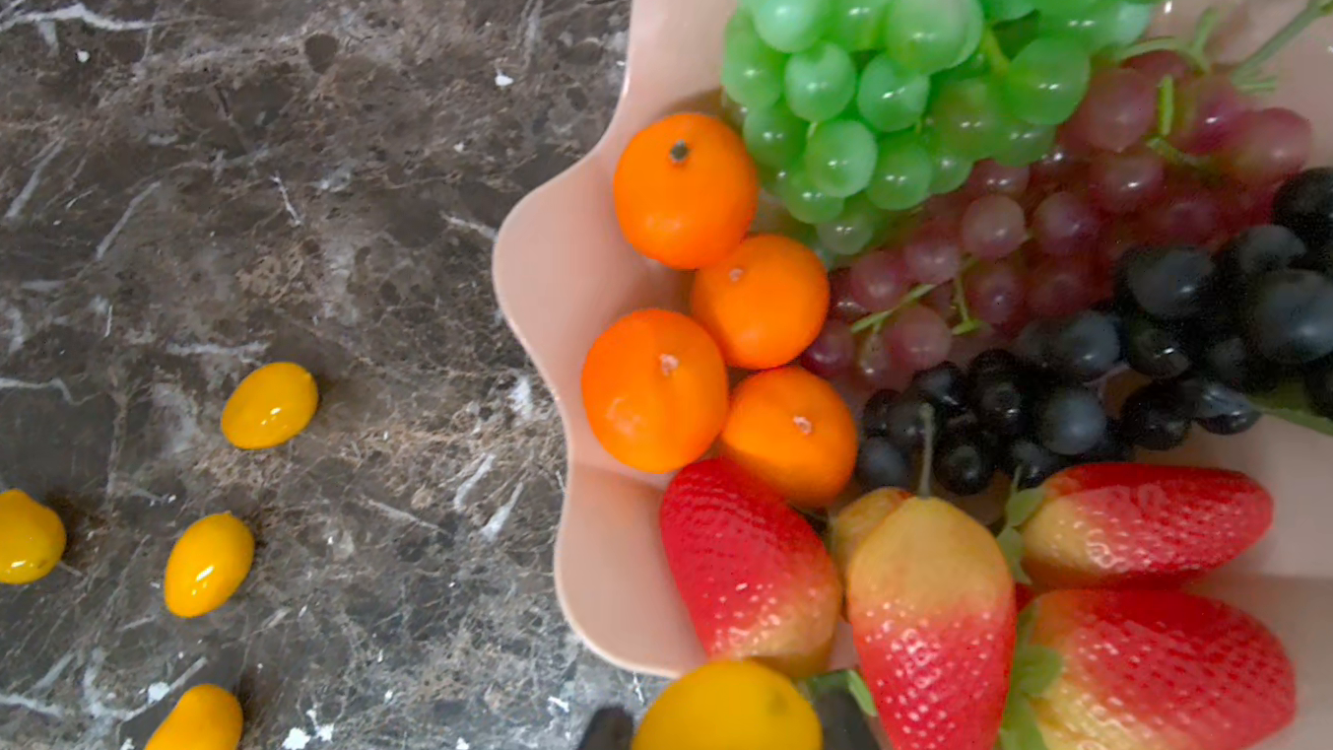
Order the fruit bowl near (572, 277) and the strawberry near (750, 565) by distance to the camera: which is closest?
the strawberry

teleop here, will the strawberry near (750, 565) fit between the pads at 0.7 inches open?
nope

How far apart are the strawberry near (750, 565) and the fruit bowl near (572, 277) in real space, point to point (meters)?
approx. 0.094 meters

